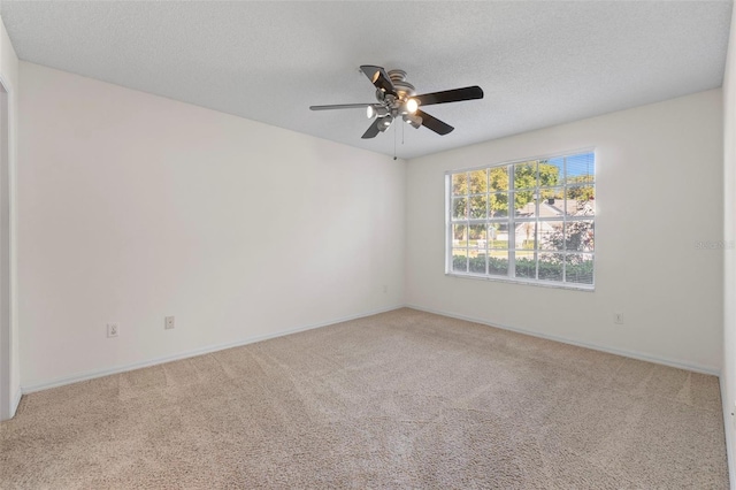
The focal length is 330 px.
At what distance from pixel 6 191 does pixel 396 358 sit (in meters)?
3.24

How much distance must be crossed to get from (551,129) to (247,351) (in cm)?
425

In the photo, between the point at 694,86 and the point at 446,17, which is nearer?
the point at 446,17

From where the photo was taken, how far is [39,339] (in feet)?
8.59

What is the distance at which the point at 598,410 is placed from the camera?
2334mm

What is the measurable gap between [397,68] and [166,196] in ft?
7.97

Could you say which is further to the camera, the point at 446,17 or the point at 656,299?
the point at 656,299

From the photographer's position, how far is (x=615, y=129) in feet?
11.3

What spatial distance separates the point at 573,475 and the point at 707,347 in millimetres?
2330

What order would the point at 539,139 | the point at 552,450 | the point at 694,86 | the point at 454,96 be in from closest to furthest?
the point at 552,450, the point at 454,96, the point at 694,86, the point at 539,139

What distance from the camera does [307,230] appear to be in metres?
4.32

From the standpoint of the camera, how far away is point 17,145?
2.52 m

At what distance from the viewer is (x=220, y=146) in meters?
3.55

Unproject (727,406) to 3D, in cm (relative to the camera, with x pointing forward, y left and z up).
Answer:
(211, -227, -102)

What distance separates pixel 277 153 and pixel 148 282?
6.41ft

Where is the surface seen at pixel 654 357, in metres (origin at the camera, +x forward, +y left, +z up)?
(3.22, -2.77, -1.08)

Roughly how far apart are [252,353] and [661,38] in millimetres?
4167

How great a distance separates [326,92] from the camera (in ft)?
9.76

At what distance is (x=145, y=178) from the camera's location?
10.2 ft

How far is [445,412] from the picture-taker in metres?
2.32

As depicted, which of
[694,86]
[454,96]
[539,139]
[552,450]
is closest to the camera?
[552,450]

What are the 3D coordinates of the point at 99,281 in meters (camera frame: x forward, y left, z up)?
(2.86, 2.30, -0.31)

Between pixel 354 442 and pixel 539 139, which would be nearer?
pixel 354 442
